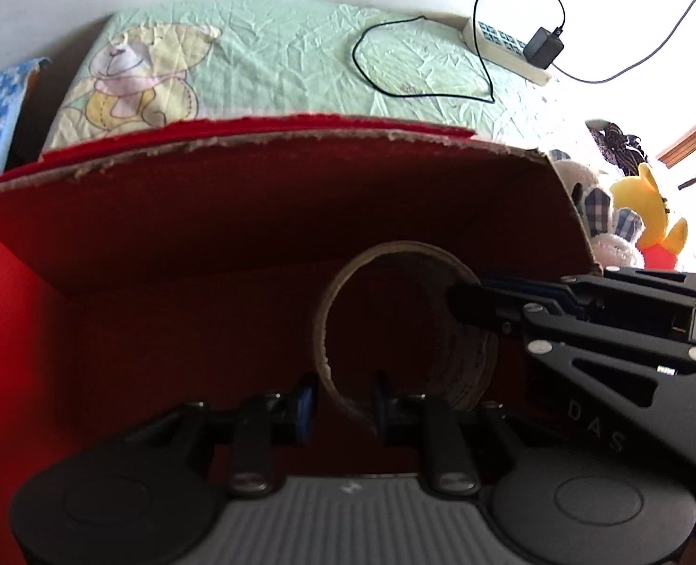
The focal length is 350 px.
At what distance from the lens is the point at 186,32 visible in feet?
0.995

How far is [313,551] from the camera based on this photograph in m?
0.041

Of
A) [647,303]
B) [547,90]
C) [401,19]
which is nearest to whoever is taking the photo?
[647,303]

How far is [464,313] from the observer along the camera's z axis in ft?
0.478

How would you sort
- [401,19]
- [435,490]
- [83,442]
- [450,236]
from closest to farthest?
[435,490]
[83,442]
[450,236]
[401,19]

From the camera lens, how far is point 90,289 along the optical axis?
0.608 feet

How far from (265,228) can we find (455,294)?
0.101 m

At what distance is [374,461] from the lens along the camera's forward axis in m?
0.206

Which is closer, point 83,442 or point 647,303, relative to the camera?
point 647,303

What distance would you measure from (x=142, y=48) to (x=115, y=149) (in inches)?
12.60

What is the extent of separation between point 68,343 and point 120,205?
12.3 centimetres

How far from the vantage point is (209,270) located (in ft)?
0.696

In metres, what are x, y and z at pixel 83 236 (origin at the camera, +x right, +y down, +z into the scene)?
(-0.125, -0.023, 0.131)

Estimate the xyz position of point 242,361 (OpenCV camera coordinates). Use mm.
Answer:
(-65, 48, 207)

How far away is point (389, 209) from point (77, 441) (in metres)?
0.239

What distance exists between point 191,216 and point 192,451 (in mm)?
112

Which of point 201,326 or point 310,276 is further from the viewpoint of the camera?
point 310,276

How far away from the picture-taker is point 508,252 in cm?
20.6

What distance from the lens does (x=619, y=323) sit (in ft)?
0.356

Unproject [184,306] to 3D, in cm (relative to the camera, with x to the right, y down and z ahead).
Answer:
(-10.5, 1.5, 20.8)

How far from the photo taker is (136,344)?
19.0cm

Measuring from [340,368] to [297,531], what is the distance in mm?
177

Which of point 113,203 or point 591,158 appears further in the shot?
point 591,158
